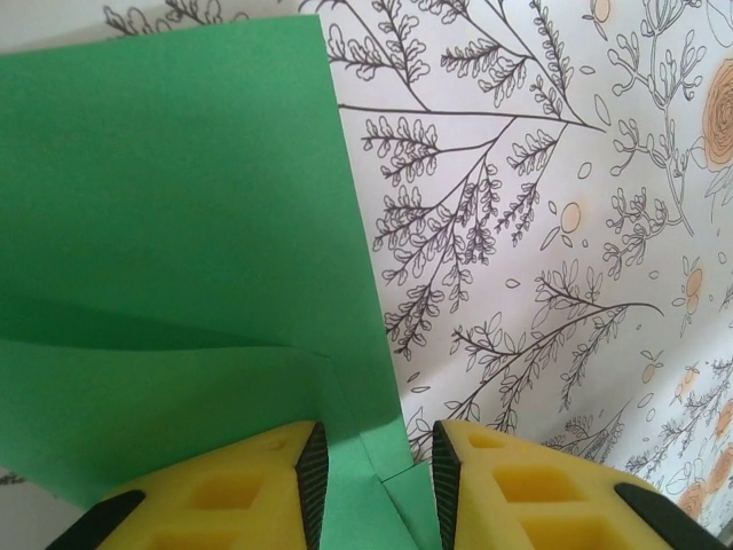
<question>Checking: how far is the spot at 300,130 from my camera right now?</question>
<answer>roughly 2.8 in</answer>
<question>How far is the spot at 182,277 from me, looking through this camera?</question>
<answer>roughly 2.7 in</answer>
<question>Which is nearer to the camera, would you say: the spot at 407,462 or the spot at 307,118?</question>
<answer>the spot at 307,118</answer>
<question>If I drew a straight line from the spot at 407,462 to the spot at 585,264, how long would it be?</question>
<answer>roughly 3.1 in</answer>
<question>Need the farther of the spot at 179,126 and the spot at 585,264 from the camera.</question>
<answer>the spot at 585,264</answer>
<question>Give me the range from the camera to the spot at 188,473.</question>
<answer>roughly 2.7 in</answer>
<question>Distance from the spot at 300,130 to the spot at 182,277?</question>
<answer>roughly 1.2 in</answer>
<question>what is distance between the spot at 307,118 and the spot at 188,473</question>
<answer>roughly 2.3 in</answer>
